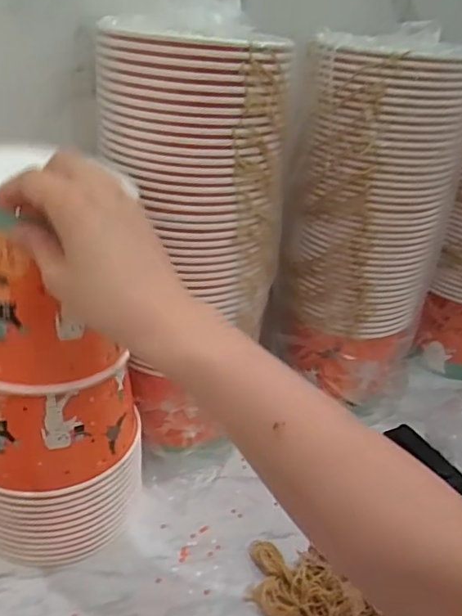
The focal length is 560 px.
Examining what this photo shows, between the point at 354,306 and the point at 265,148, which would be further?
the point at 354,306

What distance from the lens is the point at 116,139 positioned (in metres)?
0.476

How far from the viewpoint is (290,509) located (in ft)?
1.057

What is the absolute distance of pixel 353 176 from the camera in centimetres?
56.2

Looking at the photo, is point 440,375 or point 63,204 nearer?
point 63,204

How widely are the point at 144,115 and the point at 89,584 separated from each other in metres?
0.412

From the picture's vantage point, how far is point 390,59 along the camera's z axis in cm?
51.8

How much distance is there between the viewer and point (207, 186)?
0.483m

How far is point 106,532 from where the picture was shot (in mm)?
540

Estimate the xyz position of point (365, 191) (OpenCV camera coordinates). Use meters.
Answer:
(0.137, -0.118, 0.567)

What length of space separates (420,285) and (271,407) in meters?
0.419

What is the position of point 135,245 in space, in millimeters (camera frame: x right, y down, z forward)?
(-52, -34, 310)

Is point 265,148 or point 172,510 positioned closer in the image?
point 265,148

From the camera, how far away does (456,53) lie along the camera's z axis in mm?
505

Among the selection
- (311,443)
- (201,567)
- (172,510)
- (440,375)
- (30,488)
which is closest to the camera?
(311,443)

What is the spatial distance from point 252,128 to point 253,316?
0.617ft

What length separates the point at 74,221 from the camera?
1.001 ft

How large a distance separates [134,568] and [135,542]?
29 millimetres

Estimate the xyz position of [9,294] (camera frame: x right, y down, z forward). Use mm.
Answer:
(-150, -9, 383)

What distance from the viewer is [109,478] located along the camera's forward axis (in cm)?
50.8

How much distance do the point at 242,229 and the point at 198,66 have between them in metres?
0.139

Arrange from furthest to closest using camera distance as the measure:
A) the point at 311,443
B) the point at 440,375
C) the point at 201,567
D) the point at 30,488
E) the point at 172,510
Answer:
the point at 440,375 > the point at 172,510 > the point at 201,567 > the point at 30,488 > the point at 311,443

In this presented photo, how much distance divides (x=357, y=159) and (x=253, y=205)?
0.130 meters
